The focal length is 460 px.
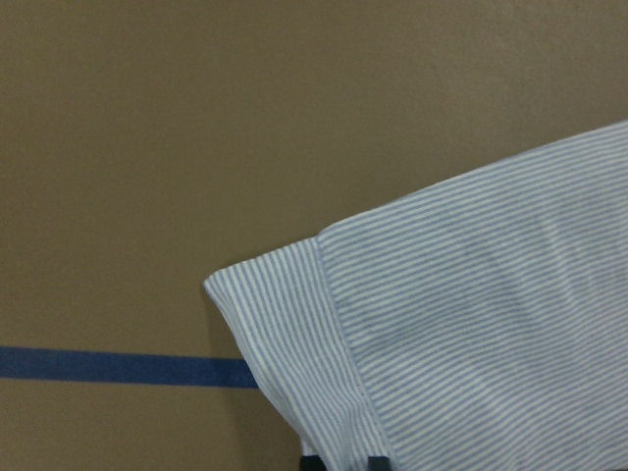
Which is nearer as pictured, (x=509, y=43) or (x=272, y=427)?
(x=272, y=427)

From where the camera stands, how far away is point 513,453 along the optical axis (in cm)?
17.3

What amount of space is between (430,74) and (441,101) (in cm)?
1.2

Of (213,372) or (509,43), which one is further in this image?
(509,43)

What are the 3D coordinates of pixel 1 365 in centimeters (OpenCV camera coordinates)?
(-10.2, 4.1, 14.8)

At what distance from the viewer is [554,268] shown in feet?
0.621

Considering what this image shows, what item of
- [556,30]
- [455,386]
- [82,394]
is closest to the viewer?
[82,394]

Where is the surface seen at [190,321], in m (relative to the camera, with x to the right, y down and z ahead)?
(-0.043, 0.029, 0.160)

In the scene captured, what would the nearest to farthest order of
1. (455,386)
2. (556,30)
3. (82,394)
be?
(82,394)
(455,386)
(556,30)

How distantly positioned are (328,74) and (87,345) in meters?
0.129

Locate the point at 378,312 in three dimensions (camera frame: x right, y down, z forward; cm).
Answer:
(2.4, 2.7, 16.8)

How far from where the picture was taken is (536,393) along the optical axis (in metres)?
0.184

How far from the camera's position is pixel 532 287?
186mm

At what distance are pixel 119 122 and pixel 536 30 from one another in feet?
0.566

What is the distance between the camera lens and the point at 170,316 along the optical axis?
15.9cm

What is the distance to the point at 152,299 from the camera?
0.518 feet

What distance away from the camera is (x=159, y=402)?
0.518ft

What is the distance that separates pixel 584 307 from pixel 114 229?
0.189 m

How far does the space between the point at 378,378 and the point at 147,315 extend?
0.085 metres

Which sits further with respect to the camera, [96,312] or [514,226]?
[514,226]

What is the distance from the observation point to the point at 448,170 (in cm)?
18.3

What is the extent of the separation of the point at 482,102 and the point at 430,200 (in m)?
0.048

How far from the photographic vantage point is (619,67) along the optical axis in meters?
0.202
